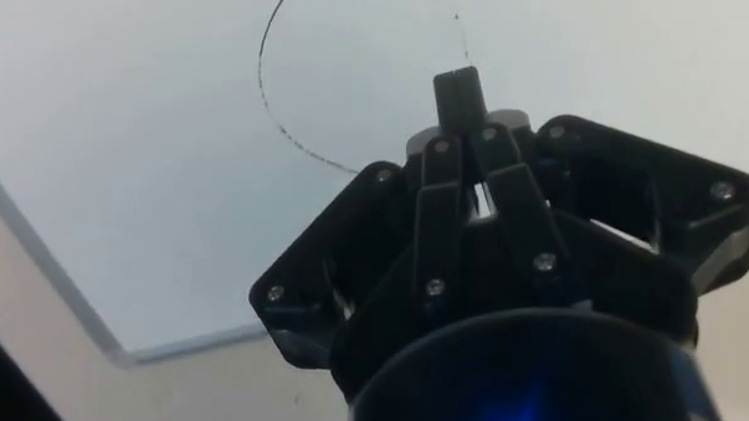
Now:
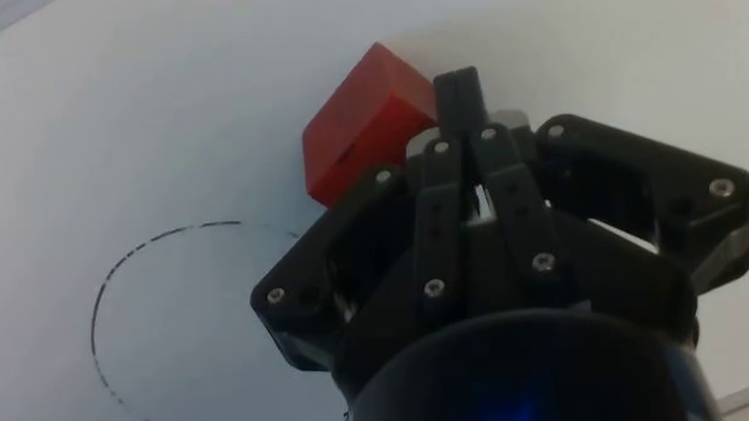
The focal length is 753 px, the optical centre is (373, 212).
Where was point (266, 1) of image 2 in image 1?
out of view
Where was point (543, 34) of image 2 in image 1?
out of view
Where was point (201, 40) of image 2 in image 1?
out of view
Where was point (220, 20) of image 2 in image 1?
out of view
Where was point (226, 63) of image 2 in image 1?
out of view
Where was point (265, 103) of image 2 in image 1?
out of view
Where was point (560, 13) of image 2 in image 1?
out of view
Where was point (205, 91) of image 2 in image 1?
out of view
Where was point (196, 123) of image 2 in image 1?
out of view
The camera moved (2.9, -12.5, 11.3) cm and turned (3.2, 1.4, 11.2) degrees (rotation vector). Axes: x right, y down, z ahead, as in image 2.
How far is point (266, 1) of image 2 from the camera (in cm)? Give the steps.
In image 1: out of view, so can't triangulate
Estimated depth ≈ 27.2 cm
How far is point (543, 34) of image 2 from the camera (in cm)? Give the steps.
In image 1: out of view, so can't triangulate
Estimated depth ≈ 28.5 cm
